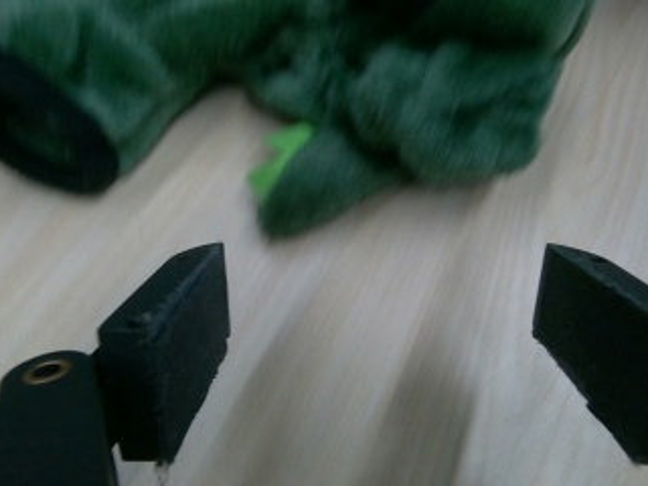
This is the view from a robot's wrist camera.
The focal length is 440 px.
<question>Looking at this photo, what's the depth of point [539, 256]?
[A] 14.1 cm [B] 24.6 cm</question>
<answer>[A]</answer>
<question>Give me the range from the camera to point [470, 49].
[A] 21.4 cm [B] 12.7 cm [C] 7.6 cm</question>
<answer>[B]</answer>
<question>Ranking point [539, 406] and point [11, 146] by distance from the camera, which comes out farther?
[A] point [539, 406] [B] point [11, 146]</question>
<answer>[B]</answer>
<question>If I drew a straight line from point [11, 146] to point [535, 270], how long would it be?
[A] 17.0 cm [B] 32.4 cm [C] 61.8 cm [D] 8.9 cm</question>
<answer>[A]</answer>
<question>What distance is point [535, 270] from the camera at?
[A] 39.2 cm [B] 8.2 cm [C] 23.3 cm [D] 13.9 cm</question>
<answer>[D]</answer>
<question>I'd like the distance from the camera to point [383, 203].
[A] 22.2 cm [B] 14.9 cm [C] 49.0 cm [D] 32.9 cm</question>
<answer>[B]</answer>
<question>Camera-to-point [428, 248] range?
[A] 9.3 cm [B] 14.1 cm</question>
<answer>[B]</answer>
